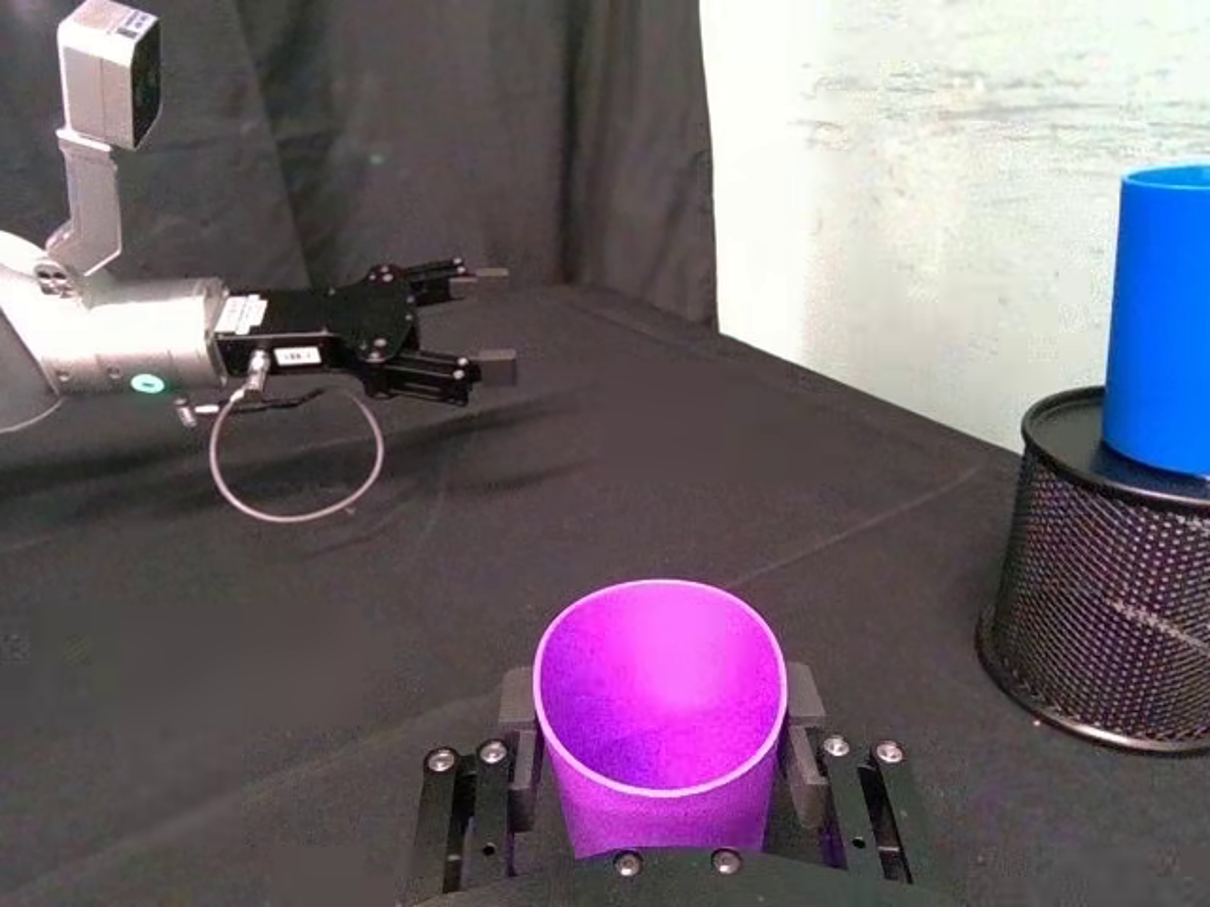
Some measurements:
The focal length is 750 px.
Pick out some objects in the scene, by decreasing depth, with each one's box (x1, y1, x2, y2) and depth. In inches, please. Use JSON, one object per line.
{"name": "black mesh basket", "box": [977, 389, 1210, 754], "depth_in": 9.4}
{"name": "blue cup", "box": [1102, 166, 1210, 476], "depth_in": 8.5}

